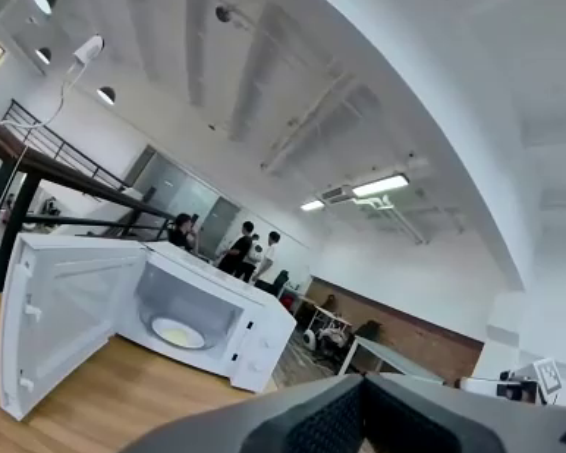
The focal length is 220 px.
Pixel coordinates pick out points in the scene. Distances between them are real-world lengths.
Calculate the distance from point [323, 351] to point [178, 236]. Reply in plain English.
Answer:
approx 2.9 m
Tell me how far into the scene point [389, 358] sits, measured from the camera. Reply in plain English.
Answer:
Depth: 2.2 m.
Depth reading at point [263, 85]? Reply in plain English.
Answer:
3.8 m or so.
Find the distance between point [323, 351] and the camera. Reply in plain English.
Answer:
The depth is 3.5 m.
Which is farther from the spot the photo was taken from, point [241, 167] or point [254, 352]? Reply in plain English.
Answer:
That's point [241, 167].
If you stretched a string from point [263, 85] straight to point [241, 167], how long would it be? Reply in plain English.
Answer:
I get 2.8 m.
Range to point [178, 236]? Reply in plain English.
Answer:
Somewhere near 3.0 m.
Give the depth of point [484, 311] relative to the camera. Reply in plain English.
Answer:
It's roughly 1.9 m from the lens.
